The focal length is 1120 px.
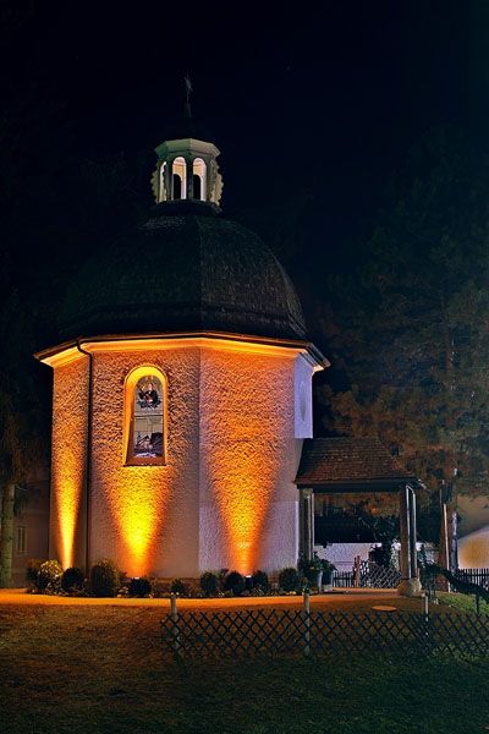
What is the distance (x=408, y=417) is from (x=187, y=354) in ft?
42.5

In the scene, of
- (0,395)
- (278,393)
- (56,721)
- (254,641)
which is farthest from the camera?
(0,395)

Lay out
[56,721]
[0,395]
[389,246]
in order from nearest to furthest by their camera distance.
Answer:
[56,721]
[0,395]
[389,246]

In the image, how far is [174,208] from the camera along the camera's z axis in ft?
95.8

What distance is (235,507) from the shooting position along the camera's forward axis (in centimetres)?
2556

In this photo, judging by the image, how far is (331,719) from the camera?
14273 millimetres

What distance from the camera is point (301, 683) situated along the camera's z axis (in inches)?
618

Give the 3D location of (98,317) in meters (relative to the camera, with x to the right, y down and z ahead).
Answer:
(-3.46, -1.17, 26.59)

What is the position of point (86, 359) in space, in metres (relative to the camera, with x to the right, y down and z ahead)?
(-3.77, -0.19, 26.70)

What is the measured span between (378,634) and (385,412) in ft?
64.7

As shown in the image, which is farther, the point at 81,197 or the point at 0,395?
the point at 81,197

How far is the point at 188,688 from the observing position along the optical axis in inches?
607

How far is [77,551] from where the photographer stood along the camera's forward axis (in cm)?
2614

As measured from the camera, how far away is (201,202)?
29.4 metres

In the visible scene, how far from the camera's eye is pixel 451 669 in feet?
55.4

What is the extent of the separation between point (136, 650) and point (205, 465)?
8.18m

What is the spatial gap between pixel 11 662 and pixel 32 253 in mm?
21224

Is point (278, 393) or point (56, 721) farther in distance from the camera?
point (278, 393)

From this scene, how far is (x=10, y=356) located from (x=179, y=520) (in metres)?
9.83

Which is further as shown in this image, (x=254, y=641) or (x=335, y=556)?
(x=335, y=556)

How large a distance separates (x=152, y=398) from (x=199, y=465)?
2.00 metres

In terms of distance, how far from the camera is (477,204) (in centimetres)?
3853

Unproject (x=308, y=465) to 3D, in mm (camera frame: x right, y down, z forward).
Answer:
(1543, 2367, 26984)
